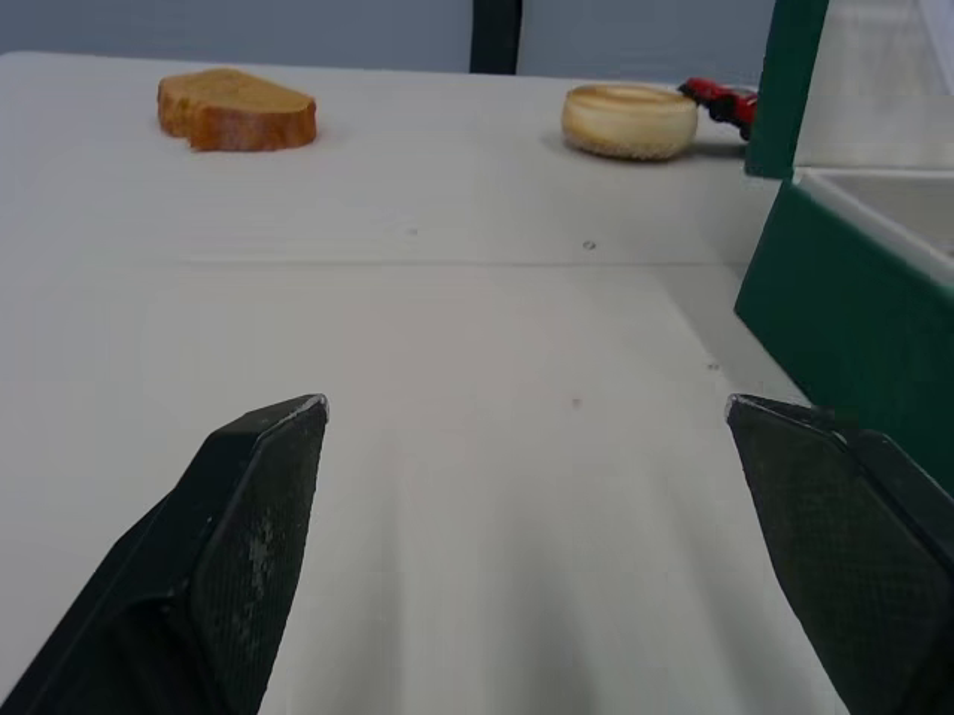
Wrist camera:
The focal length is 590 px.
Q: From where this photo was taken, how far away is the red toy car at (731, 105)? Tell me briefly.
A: The depth is 39.4 centimeters.
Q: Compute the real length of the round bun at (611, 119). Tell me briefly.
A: Roughly 9.0 centimeters at its longest.
